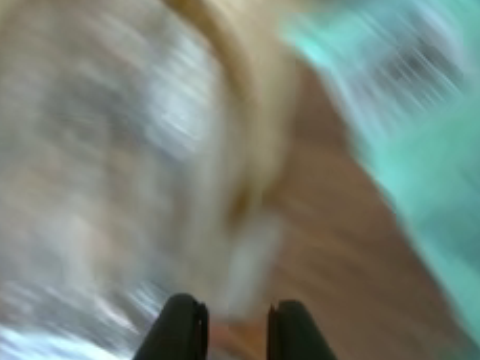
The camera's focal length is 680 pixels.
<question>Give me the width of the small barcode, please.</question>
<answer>0.019 m.</answer>
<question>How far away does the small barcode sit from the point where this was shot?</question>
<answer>0.136 m.</answer>
